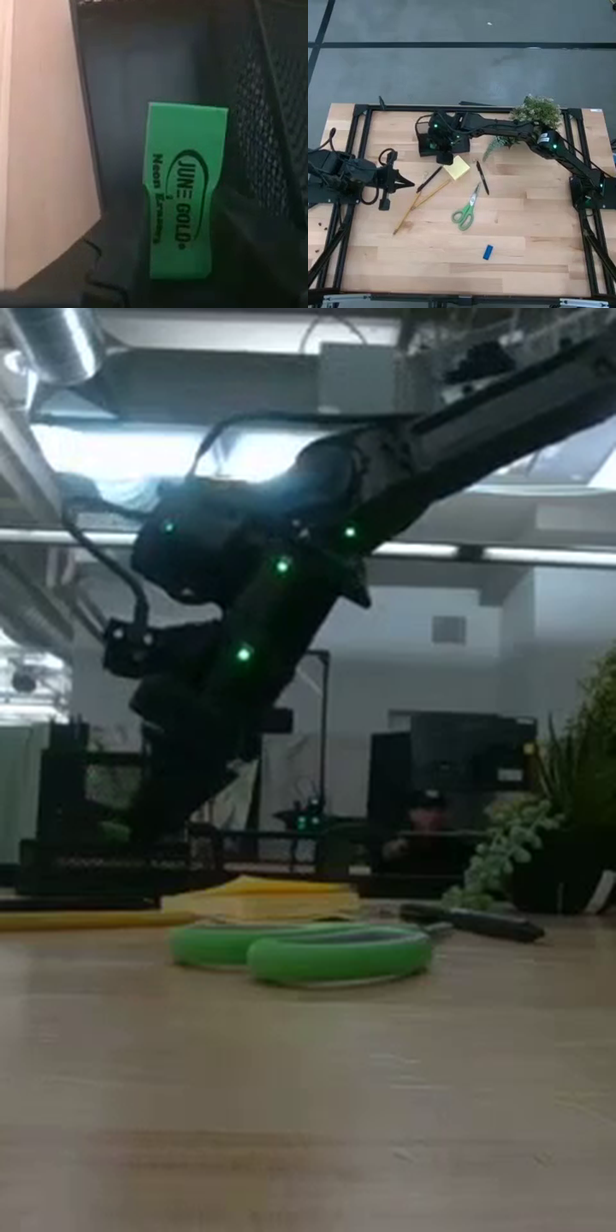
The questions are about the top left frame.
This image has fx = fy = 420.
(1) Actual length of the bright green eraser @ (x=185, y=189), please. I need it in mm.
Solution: 42 millimeters
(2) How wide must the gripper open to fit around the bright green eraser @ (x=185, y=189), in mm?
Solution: 16 millimeters
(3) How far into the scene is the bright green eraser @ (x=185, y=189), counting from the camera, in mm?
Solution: 98 millimeters
